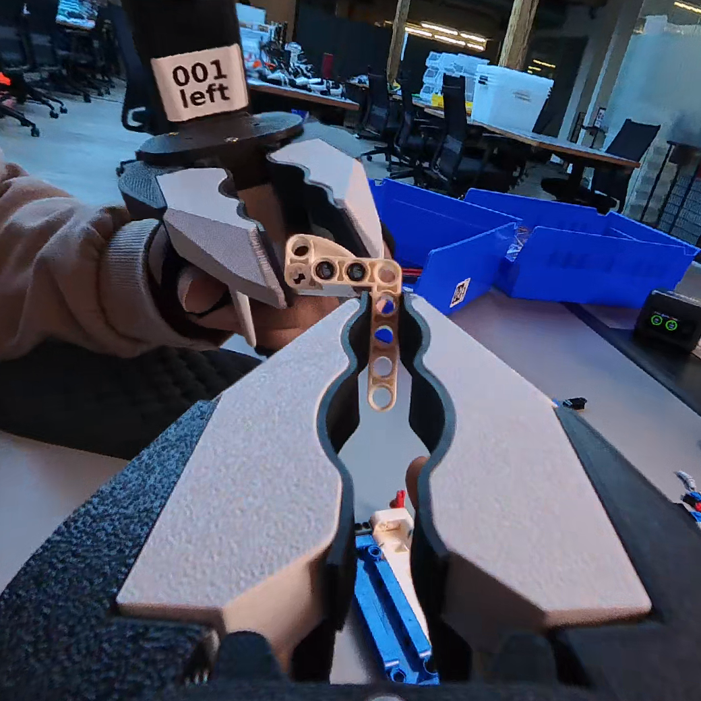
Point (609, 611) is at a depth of 6.1 centimetres.
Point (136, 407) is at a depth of 34.8 centimetres.
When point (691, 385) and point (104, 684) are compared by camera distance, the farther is point (691, 385).
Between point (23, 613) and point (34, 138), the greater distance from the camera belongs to point (34, 138).
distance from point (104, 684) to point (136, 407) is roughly 30.7 centimetres
